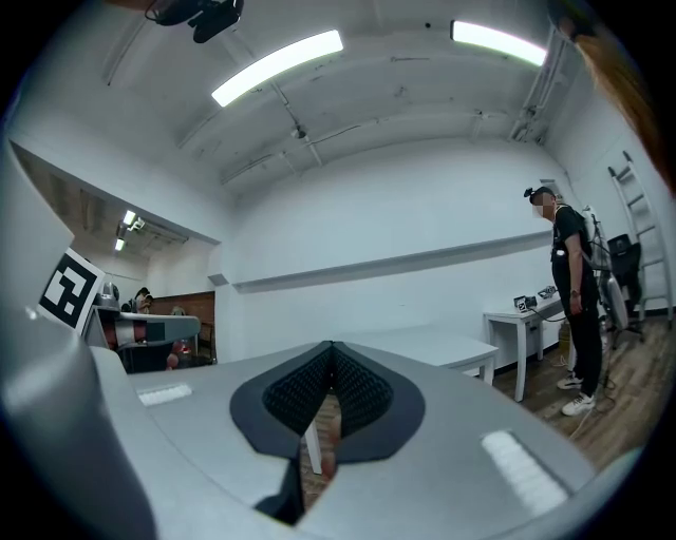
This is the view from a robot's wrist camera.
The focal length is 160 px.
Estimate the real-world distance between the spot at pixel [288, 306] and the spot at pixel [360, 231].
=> ~47.3 in.
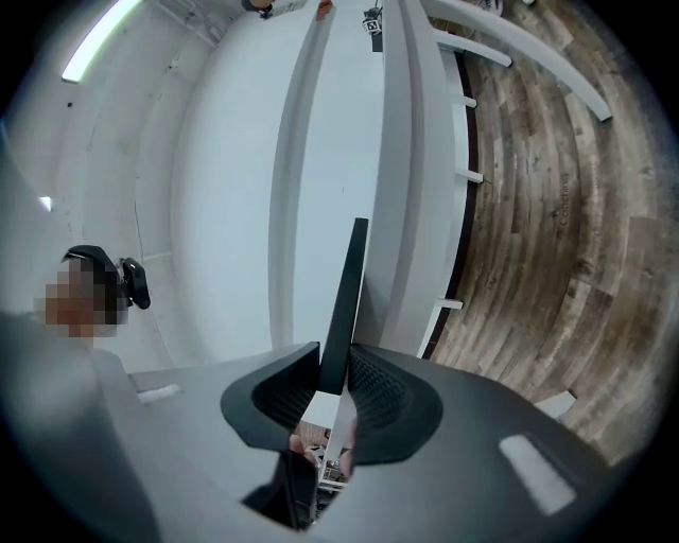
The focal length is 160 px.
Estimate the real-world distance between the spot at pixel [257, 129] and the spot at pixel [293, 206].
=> ~26.5 in.
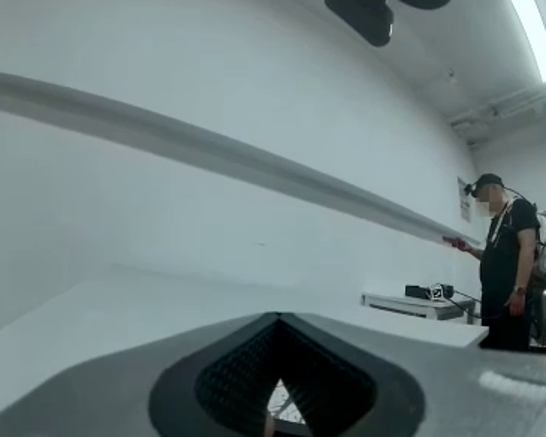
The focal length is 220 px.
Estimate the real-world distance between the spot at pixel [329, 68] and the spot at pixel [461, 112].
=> ~81.0 in.
